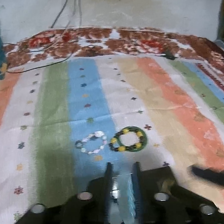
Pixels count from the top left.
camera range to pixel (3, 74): 58 cm.
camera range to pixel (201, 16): 89 cm.
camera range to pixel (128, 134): 37 cm.
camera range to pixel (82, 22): 85 cm.
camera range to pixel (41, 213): 6 cm.
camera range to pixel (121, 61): 69 cm.
